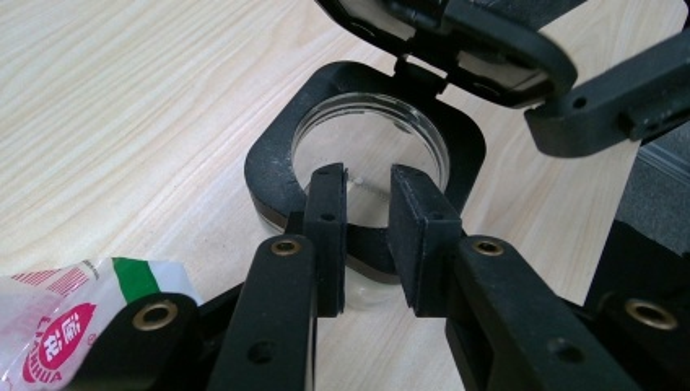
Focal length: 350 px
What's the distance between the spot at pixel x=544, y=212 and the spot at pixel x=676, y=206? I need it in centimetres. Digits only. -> 117
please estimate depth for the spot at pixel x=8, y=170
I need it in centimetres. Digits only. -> 20
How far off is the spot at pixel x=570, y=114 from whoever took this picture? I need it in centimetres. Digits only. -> 9
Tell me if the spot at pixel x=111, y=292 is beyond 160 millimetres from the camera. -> No.
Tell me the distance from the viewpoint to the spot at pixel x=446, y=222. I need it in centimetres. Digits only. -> 8
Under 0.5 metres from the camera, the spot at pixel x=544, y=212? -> Yes.
